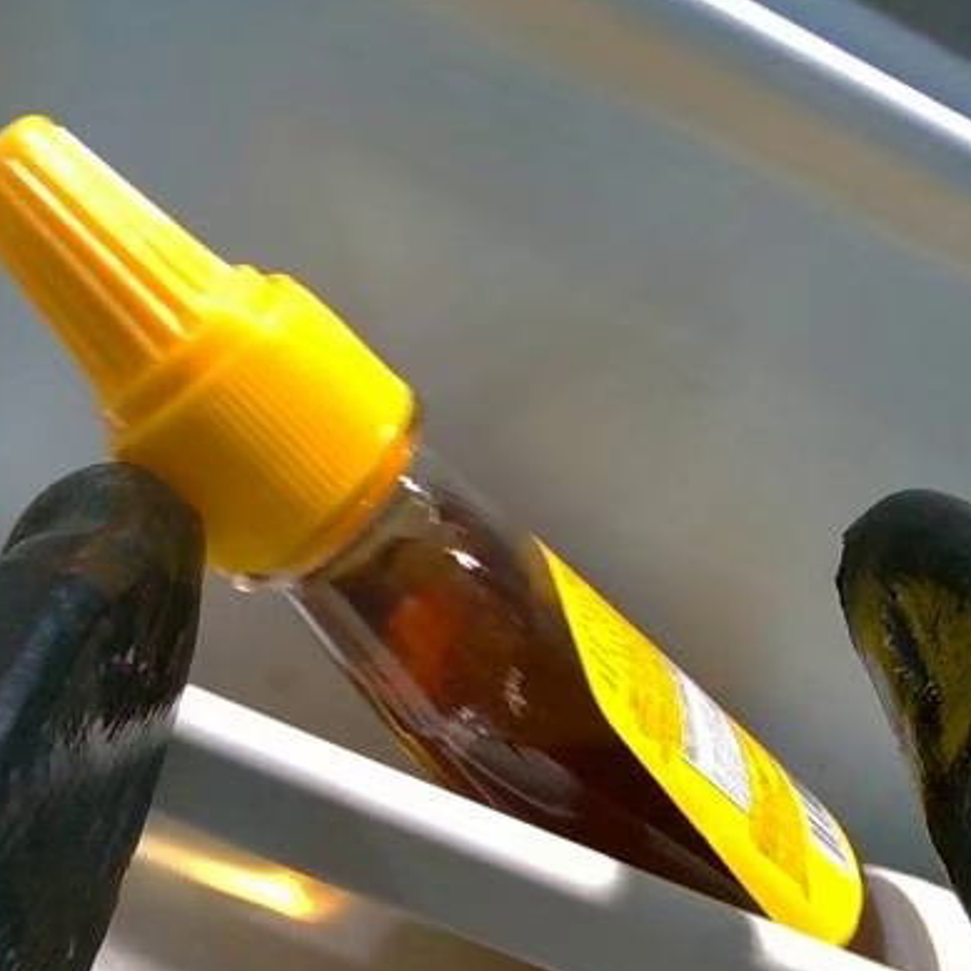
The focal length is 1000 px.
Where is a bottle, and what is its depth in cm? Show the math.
Position in the image: (535, 702)
Endpoints: (322, 638), (470, 490)
Apparent span = √((470 − 322)² + (638 − 490)²) = 209 px
True span ≈ 2.2 cm
Distance from the camera = focal length × true span ÷ apparent span = 1000 × 2.2 ÷ 209 = 10.5 cm
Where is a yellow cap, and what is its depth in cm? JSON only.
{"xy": [235, 385], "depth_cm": 9.0}
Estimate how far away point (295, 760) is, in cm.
9.3
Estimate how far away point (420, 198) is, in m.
0.135
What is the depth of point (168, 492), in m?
0.093
